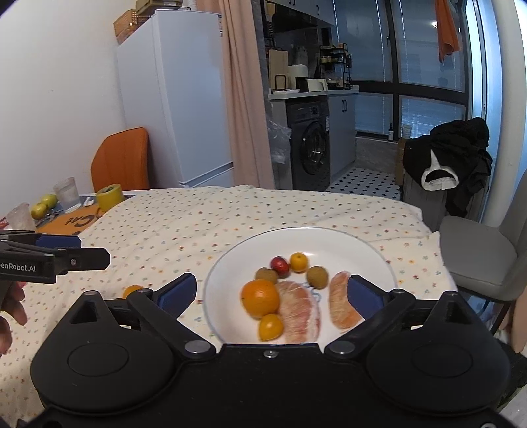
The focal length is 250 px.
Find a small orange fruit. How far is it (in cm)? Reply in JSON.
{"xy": [271, 326], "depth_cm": 21.9}
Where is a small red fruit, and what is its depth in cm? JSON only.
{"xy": [279, 263], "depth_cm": 29.2}
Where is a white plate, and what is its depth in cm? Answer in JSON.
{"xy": [333, 250], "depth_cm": 30.8}
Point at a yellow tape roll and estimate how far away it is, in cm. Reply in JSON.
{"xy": [108, 197], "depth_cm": 54.9}
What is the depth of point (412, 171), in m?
0.951
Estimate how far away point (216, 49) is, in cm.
99.9
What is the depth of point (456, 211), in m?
0.884
